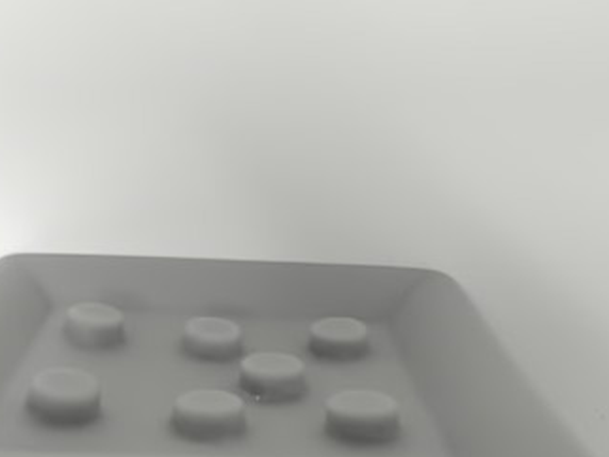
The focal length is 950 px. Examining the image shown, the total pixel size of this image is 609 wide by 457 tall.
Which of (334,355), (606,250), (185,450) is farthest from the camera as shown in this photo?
(606,250)

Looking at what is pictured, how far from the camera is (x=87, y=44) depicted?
107mm

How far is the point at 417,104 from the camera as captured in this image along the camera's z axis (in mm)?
111

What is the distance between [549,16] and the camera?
110 millimetres

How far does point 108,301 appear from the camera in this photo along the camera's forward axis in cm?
10.1

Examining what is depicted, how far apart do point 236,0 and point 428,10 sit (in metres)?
0.021

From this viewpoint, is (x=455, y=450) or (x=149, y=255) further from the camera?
(x=149, y=255)

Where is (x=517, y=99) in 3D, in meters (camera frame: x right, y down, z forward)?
(0.024, -0.015, 0.112)

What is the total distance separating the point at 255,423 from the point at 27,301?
0.033 metres

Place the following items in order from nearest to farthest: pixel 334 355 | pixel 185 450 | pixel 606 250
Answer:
pixel 185 450, pixel 334 355, pixel 606 250

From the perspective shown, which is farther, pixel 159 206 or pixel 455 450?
pixel 159 206

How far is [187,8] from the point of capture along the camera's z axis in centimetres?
10.7

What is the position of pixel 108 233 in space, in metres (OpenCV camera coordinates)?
(-0.023, 0.001, 0.111)

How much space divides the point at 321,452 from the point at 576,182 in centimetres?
5.4

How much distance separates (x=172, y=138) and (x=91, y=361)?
0.032 m

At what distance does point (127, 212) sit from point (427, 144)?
3.6 centimetres

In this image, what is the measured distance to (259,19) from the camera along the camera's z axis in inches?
4.24

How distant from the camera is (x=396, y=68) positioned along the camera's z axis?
0.110 m

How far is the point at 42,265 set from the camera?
4.16 inches

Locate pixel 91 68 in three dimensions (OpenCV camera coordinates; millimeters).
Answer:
(-24, -18, 107)

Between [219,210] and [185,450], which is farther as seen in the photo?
[219,210]

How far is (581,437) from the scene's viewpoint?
12.2cm

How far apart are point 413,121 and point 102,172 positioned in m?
0.036
